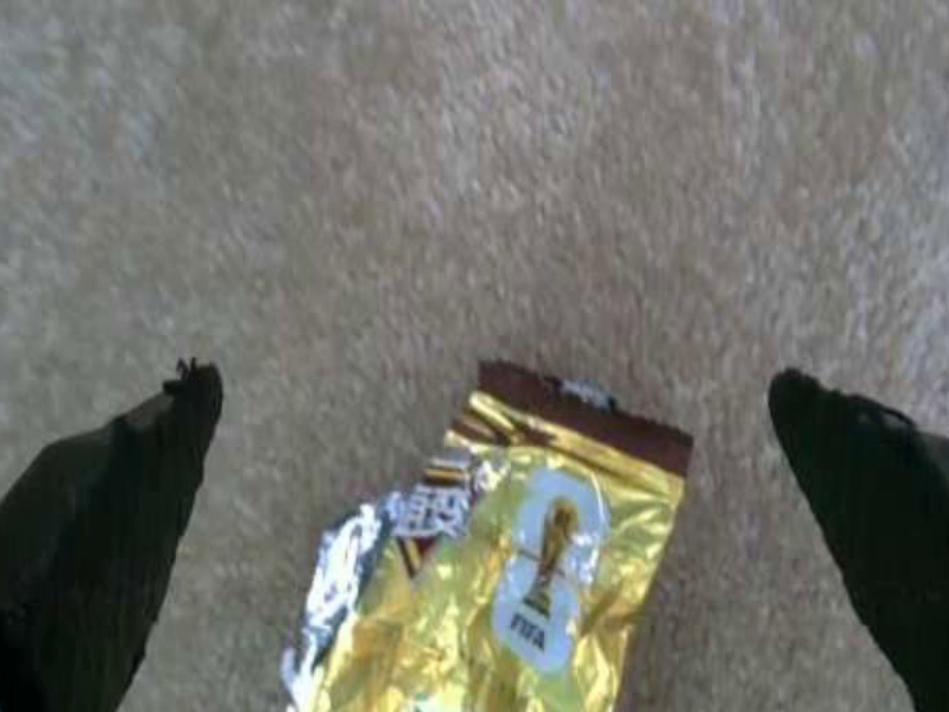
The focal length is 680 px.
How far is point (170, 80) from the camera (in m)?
0.185
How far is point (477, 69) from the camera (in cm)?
18.8
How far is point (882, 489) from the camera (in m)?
0.097
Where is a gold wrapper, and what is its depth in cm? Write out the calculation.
Location: (507, 595)
Opposite edges: (364, 589), (621, 670)
Size in the image = sqrt((621 - 364)**2 + (670 - 589)**2) = 269 px
Physical size ~ 6.0 cm
Distance from the camera = focal length * physical size / size in the image = 680 * 6.0 / 269 = 15.2 cm
